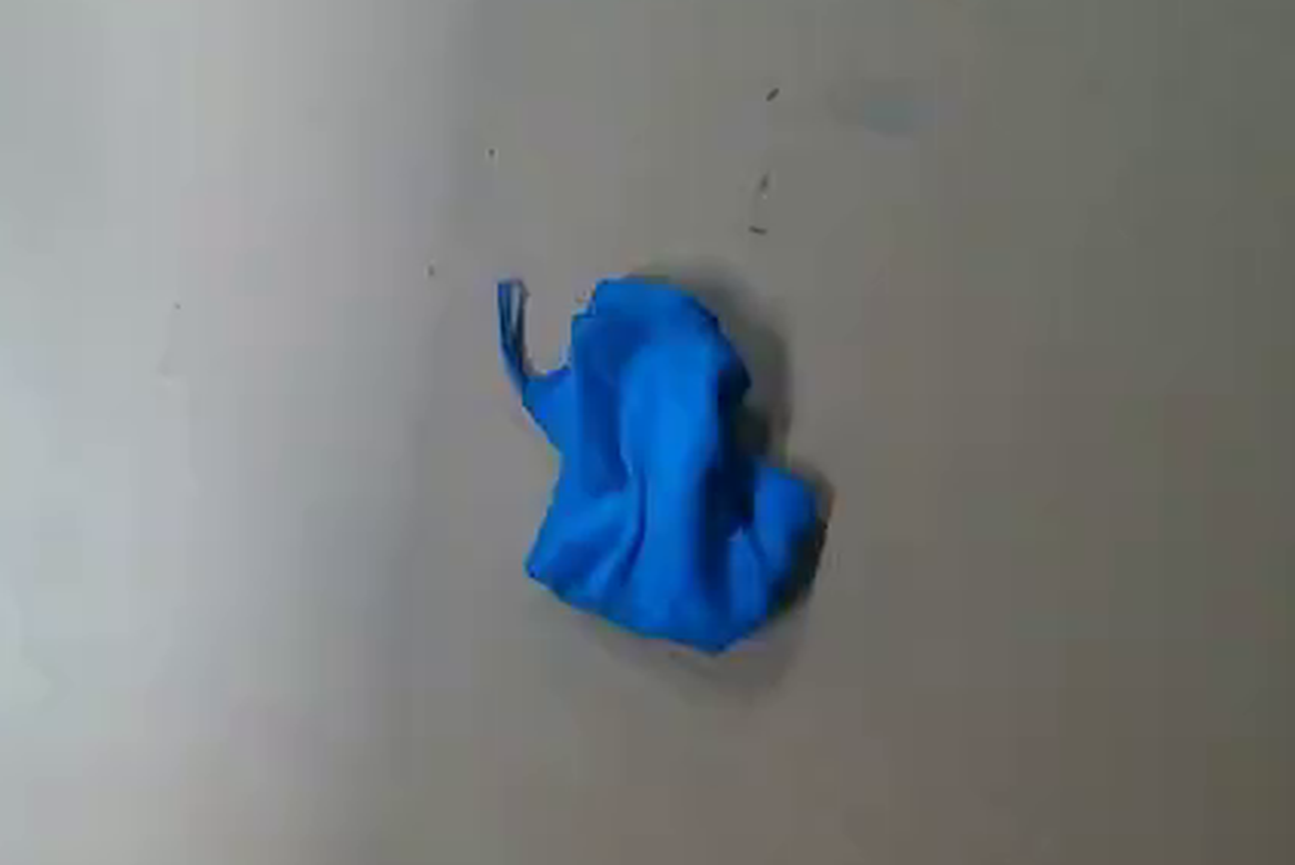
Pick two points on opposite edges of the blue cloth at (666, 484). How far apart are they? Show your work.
Physical size ≈ 15.5 cm
Endpoints: (643, 279), (684, 644)
Apparent size = √((684 − 643)² + (644 − 279)²) = 367 px
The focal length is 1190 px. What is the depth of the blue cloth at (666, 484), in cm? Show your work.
Distance from the camera = focal length × physical size ÷ apparent size = 1190 × 15.5 ÷ 367 = 50.3 cm
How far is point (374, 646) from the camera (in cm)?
55.4
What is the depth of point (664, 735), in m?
0.558
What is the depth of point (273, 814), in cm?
57.1
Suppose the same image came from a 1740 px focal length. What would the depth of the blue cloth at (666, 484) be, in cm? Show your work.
Distance from the camera = focal length × physical size ÷ apparent size = 1740 × 15.5 ÷ 367 = 73.5 cm
